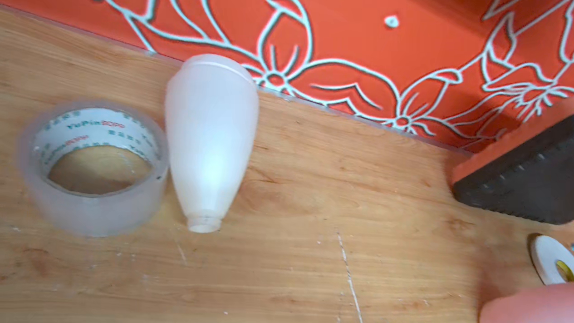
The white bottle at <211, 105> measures 7.0 centimetres across.
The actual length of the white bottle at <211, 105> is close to 14.7 centimetres.
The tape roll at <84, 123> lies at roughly 25.1 centimetres from the camera.
